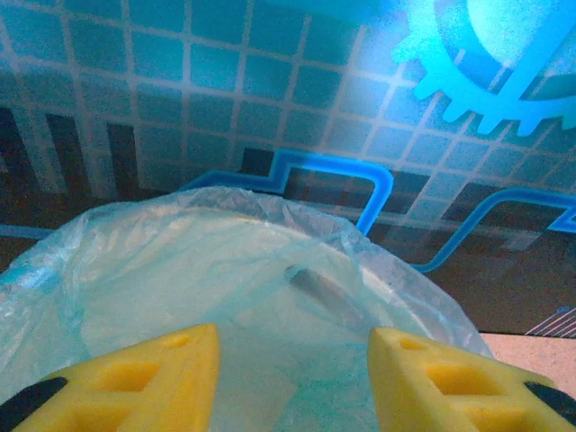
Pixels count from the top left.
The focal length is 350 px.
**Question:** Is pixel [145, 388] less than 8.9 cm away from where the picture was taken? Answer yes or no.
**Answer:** Yes.

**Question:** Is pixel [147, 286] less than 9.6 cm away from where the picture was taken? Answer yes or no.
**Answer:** No.

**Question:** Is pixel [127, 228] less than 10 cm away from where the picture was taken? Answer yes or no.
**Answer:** No.

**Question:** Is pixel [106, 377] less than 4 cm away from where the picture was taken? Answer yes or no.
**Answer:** No.

